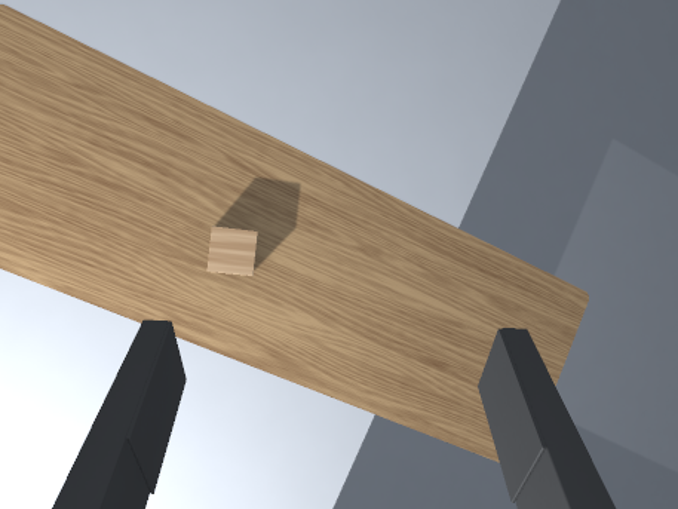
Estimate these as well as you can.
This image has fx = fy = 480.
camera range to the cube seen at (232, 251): 16 inches
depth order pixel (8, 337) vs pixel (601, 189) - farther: Pixel (601, 189)
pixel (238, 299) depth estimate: 17 inches
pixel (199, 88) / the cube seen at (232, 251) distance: 6 inches
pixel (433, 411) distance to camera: 19 inches
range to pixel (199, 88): 17 inches
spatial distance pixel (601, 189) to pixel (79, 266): 55 inches
